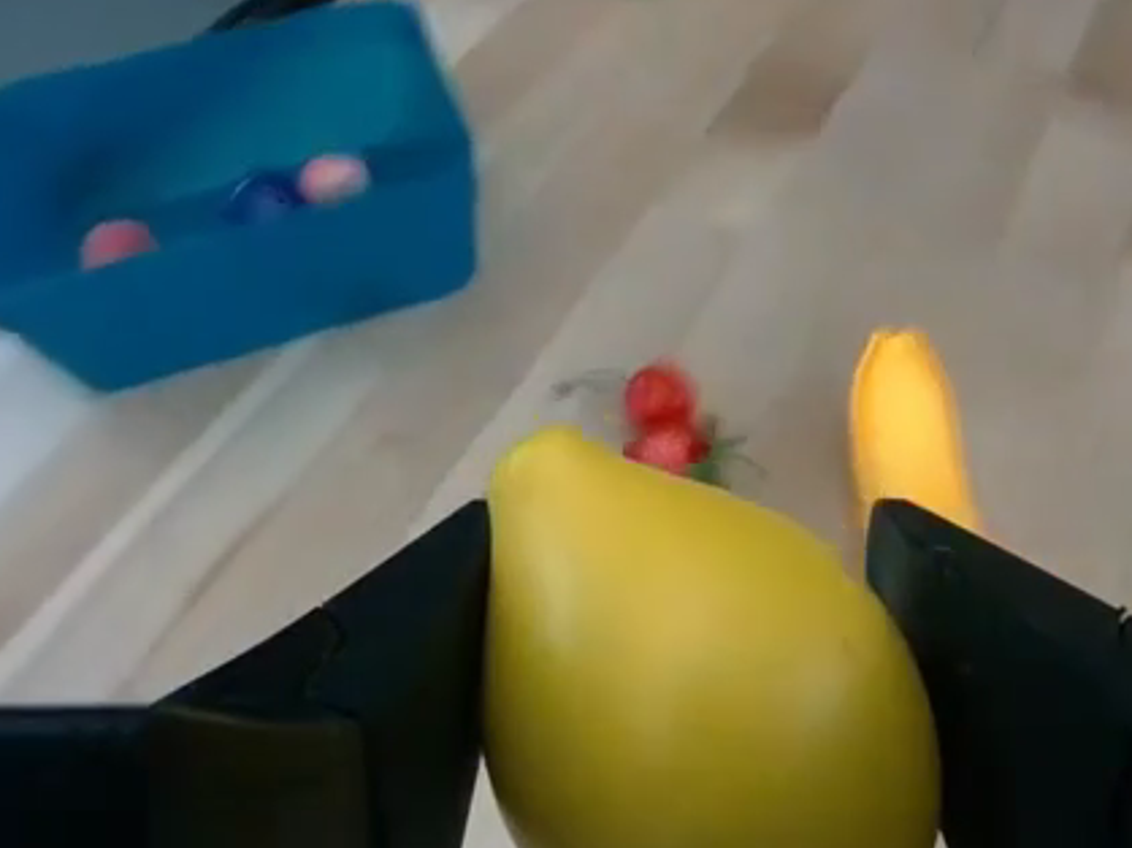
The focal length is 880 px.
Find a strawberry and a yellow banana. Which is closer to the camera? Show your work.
Strawberry: at (656, 388), depth ≈ 30.2 cm
Yellow banana: at (911, 459), depth ≈ 27.0 cm
Comparison: 27.0 < 30.2
Closer: yellow banana
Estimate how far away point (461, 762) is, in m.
0.087
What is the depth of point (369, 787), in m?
0.061
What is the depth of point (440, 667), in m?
0.076
